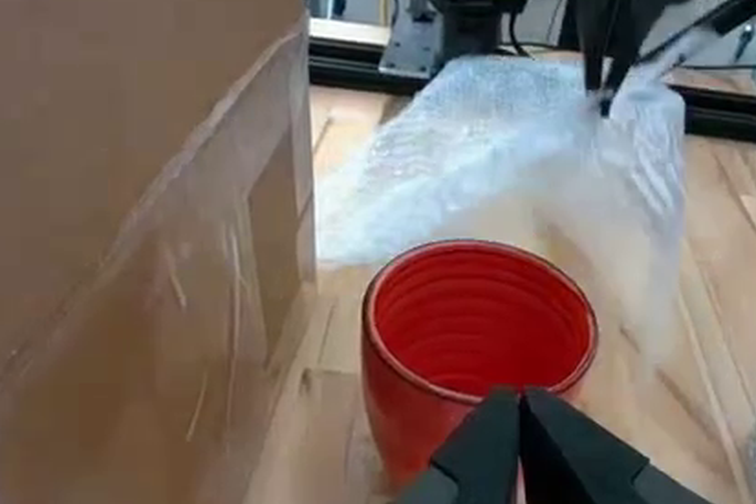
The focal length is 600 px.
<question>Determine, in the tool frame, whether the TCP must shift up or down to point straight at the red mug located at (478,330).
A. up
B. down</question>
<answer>B</answer>
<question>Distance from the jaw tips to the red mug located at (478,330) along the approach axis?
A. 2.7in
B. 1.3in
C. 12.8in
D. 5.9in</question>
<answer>D</answer>
